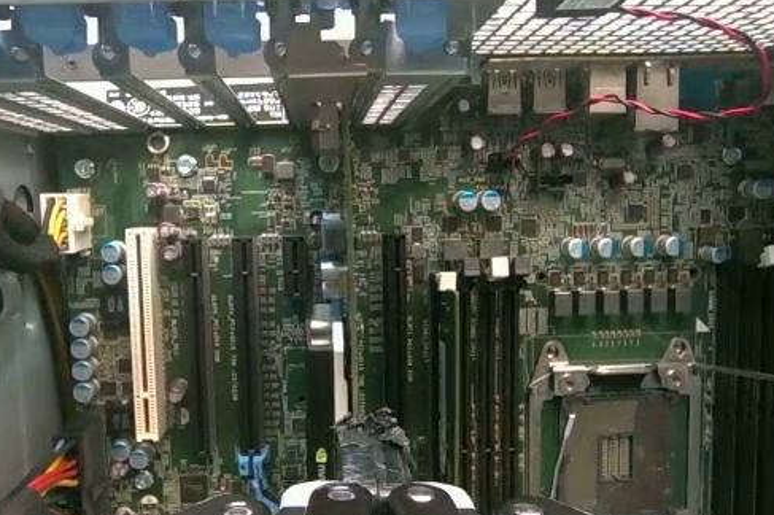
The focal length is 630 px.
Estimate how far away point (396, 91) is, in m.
0.173
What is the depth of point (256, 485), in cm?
25.6
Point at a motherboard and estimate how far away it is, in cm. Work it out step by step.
Location: (278, 282)
Endpoints: (69, 295), (717, 313)
Size in pixels = √((717 − 69)² + (313 − 295)²) = 648 px
Actual size ≈ 27.6 cm
Depth = focal length × actual size / size in pixels = 630 × 27.6 / 648 = 26.8 cm
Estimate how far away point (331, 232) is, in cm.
20.3
